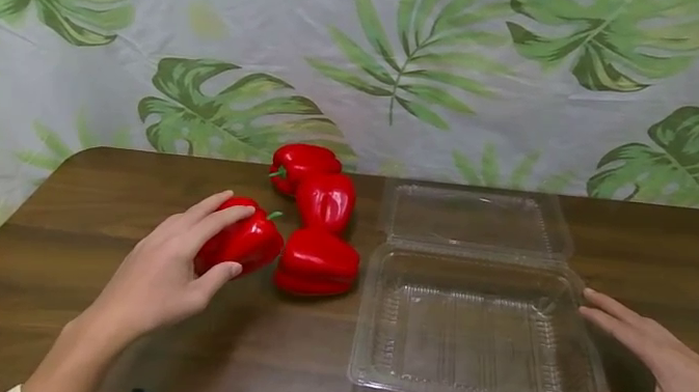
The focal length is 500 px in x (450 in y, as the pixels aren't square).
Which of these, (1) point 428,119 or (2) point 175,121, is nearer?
(1) point 428,119

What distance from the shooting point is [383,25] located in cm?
52.2

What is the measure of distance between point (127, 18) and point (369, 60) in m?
0.289

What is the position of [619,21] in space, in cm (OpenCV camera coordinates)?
(27.8, -19.9, 48.8)

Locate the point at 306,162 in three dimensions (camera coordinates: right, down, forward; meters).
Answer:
(-0.056, -0.050, 0.660)

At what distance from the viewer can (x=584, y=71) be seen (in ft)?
1.769

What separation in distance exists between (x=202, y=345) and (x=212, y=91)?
33.4 cm

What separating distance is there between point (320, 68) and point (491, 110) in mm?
216

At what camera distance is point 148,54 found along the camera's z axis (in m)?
0.610

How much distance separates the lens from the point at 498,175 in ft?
2.324

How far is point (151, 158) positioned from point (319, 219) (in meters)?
0.315

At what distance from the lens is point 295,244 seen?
54.8 centimetres

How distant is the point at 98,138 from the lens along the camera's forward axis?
0.744 m

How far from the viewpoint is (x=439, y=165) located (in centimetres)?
70.9

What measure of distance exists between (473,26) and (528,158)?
0.774 feet

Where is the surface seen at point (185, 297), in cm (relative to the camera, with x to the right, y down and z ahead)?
(-13.0, 8.8, 41.8)

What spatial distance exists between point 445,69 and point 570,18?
0.473 feet

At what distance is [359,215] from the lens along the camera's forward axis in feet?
2.151

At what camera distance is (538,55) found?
0.521 metres
